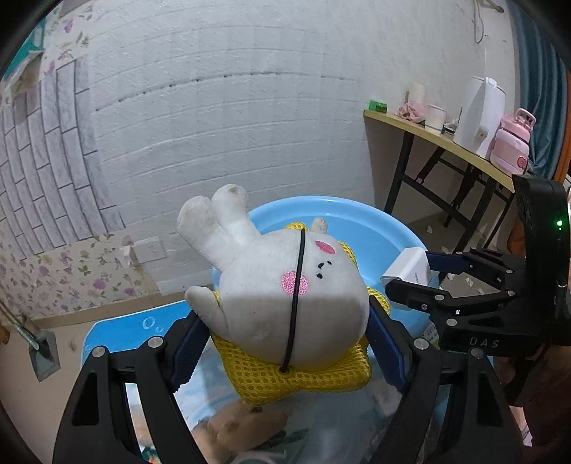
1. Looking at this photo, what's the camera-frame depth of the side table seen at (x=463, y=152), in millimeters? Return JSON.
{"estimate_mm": 390}
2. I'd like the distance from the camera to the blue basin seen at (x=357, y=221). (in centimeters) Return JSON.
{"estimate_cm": 32.3}
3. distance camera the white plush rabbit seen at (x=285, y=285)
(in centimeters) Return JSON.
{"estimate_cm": 8.3}
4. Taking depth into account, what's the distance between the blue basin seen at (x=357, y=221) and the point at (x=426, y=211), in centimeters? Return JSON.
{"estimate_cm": 133.5}
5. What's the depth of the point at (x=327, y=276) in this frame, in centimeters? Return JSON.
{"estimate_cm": 8.8}
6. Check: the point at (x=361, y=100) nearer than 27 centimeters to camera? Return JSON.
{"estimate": false}
